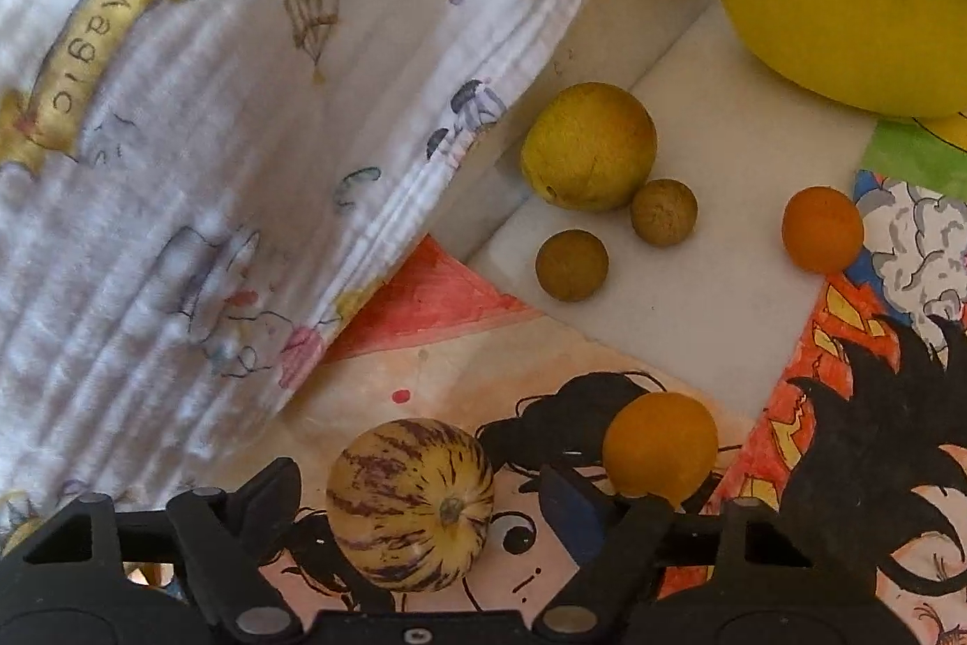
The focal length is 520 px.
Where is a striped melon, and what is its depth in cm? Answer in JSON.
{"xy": [413, 506], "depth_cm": 11.8}
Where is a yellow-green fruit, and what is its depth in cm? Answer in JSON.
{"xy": [587, 157], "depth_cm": 18.2}
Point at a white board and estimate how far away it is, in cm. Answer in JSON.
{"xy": [692, 317], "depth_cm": 16.7}
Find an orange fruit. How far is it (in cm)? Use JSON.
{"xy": [822, 230], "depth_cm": 13.8}
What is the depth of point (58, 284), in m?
0.106
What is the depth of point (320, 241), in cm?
15.9
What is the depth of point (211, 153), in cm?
11.7
